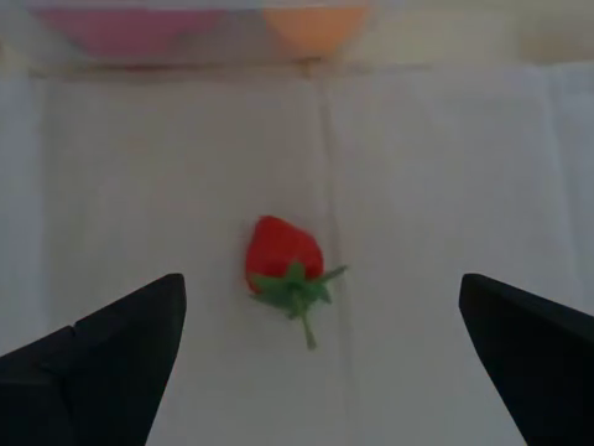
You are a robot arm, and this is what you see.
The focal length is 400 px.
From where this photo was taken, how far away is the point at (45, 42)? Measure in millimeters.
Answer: 165 mm.
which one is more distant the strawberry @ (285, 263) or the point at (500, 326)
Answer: The strawberry @ (285, 263).
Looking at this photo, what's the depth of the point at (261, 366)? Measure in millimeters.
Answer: 170 mm.
